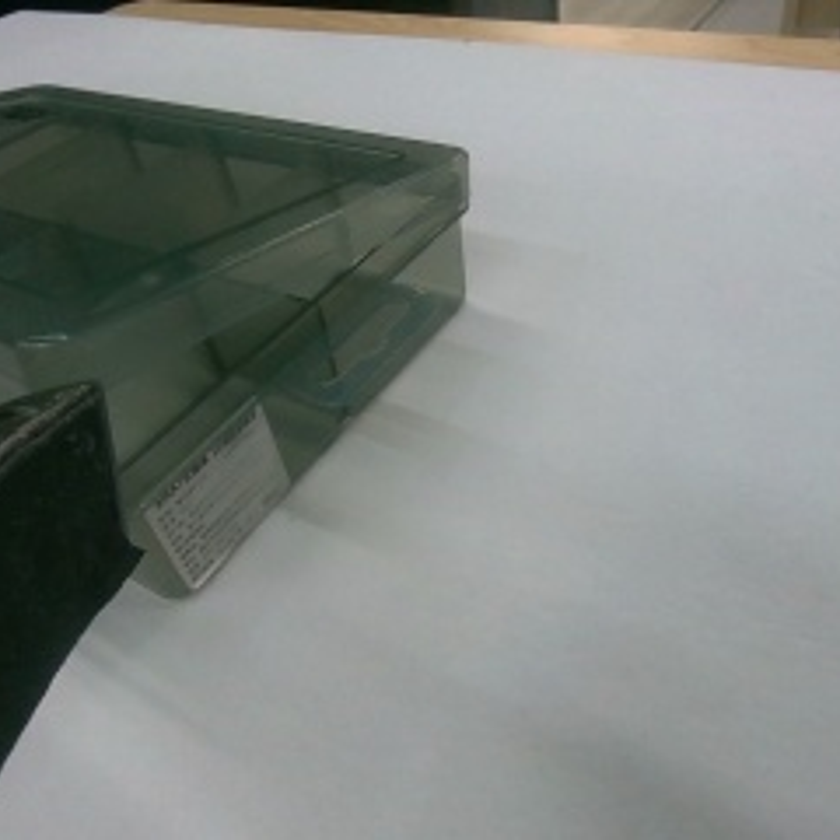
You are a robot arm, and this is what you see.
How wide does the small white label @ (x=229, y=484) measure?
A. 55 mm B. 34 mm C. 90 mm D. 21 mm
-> B
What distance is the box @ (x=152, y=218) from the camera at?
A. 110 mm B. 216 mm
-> B
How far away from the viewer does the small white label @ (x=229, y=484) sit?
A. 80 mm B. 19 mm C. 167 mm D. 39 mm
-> C
